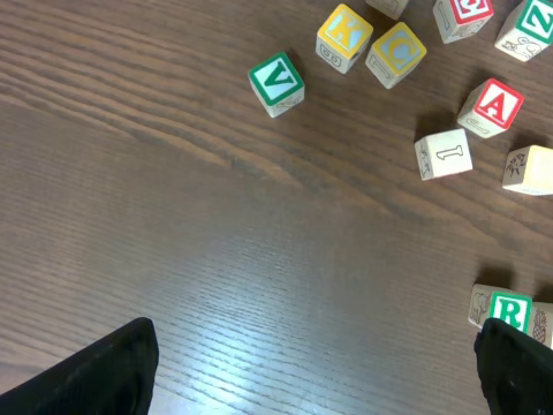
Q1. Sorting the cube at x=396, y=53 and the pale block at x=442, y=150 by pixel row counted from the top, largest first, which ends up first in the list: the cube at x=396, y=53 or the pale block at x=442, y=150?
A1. the pale block

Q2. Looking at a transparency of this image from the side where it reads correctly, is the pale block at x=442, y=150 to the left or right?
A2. right

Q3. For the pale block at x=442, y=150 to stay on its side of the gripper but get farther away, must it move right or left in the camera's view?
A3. right

